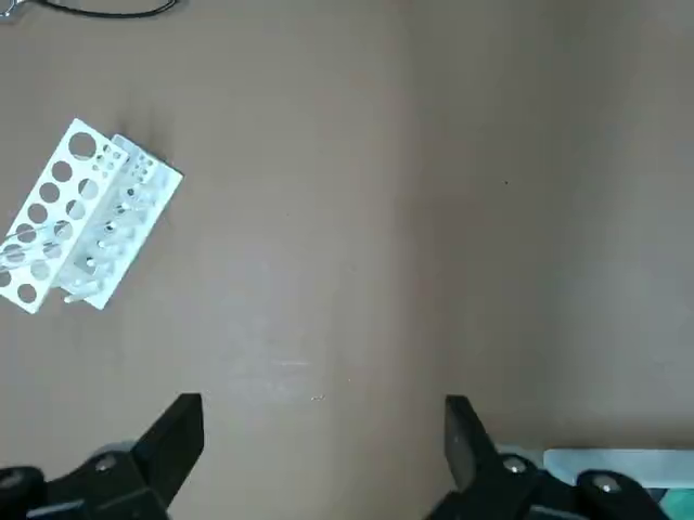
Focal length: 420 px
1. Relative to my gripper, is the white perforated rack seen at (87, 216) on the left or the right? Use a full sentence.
To center on the white perforated rack seen at (87, 216), the arm must translate left.
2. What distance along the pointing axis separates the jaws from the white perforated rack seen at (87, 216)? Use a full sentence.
Measured along the approach axis, the fingertips are short of the white perforated rack seen at (87, 216) by 31.7 centimeters.
